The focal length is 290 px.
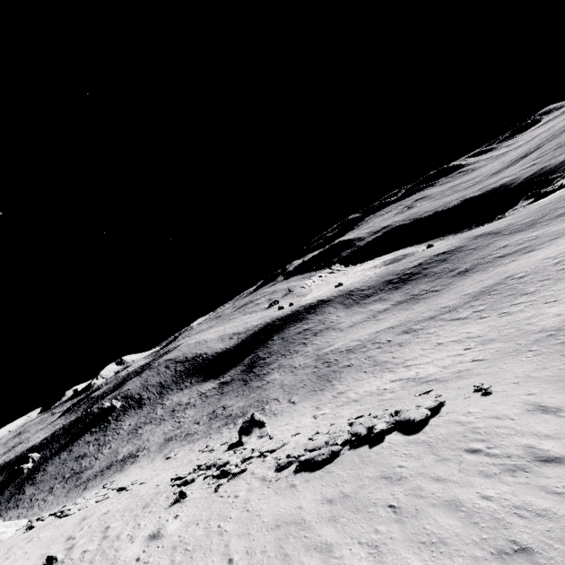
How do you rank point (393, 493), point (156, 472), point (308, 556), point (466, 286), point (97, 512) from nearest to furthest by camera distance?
point (308, 556), point (393, 493), point (97, 512), point (156, 472), point (466, 286)

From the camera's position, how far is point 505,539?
24.9 feet

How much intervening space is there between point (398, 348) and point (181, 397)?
64983mm

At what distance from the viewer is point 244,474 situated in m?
17.4

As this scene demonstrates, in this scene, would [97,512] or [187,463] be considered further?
[187,463]

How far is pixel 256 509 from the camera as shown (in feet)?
41.9

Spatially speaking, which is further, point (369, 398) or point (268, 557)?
point (369, 398)

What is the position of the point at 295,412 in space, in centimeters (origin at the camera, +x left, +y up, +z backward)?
(-143, -1426, -3119)

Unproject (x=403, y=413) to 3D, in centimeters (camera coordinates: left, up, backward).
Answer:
(-663, -725, -1576)

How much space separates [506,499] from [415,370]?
17.5 meters

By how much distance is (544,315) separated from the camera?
844 inches

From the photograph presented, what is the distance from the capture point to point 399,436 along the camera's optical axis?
46.9ft

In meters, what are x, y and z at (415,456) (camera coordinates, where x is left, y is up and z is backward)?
(-5.62, -7.35, -12.11)

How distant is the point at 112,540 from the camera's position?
15204 millimetres

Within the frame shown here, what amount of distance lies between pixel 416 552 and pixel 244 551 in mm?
6194

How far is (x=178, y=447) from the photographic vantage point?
144 ft

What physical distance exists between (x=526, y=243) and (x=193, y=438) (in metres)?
62.7

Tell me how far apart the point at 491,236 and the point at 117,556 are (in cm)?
7578

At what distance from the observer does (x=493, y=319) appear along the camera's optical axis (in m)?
26.5

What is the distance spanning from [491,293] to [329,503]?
107 ft

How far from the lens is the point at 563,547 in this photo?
274 inches

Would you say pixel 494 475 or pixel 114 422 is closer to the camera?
pixel 494 475

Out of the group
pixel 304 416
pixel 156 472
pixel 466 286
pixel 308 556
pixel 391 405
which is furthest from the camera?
pixel 466 286
